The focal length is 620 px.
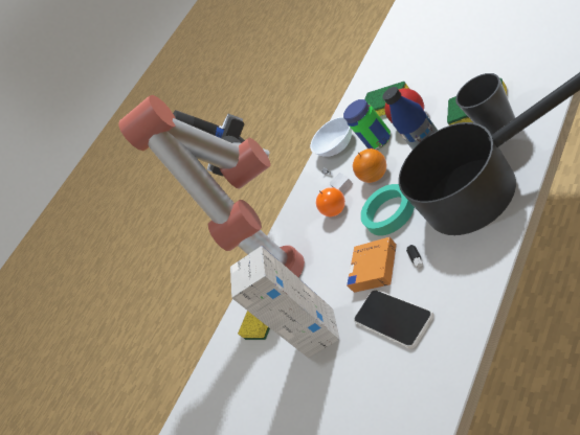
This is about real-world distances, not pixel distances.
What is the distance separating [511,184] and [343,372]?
0.409 meters

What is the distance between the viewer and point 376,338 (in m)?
1.006

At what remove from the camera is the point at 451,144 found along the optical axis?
1.093 metres

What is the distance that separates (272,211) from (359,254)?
73.34 inches

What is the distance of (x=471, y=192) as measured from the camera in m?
0.957

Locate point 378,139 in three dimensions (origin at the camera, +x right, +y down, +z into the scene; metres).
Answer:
(0.186, -0.164, 1.304)

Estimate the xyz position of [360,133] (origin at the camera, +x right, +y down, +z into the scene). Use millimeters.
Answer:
(148, -176, 1296)

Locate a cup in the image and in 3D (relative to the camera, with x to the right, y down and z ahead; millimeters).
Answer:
(491, 108), at (340, -185, 1045)

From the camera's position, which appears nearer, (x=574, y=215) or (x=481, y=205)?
(x=481, y=205)

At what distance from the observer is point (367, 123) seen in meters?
1.279

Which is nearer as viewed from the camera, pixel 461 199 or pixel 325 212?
pixel 461 199

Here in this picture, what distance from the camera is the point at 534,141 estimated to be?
1051 mm

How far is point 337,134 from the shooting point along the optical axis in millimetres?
1453

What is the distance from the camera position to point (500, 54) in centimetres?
125.7

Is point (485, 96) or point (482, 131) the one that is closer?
point (482, 131)

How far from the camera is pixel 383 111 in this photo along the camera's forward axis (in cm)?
138.2

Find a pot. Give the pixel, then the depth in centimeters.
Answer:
[462,162], 111.8 centimeters

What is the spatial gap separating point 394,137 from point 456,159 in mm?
227

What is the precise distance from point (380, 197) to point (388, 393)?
1.338 ft

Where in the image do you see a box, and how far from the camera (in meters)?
(283, 302), 0.985 meters
